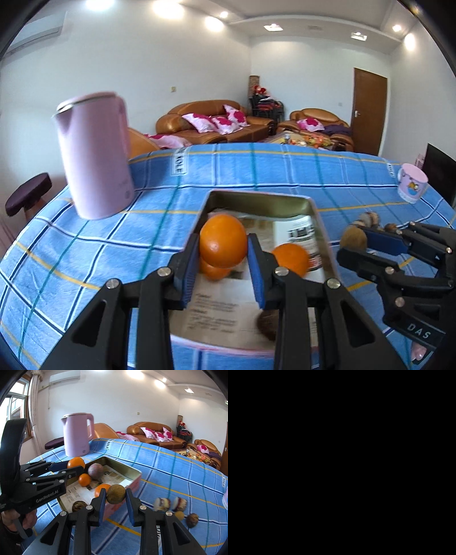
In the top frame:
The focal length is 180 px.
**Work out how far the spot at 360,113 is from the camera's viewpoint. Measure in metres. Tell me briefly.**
2.70 m, roughly.

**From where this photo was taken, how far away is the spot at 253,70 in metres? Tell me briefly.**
Looks like 3.62 m.

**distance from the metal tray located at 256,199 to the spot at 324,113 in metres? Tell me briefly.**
I'd say 3.91 m.

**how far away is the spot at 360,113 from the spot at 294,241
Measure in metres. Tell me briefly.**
About 4.37 m, straight-line.

